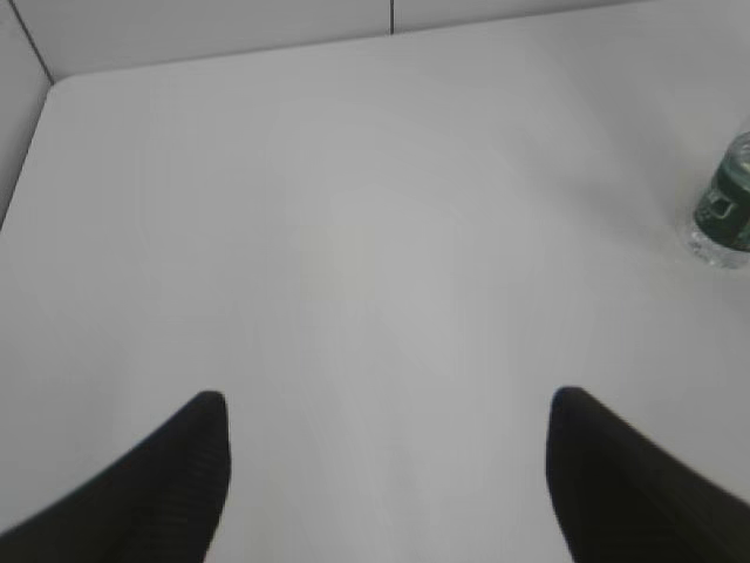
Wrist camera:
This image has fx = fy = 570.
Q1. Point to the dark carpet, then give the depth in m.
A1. dark carpet not visible

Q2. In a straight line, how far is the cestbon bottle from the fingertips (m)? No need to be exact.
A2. 0.38 metres

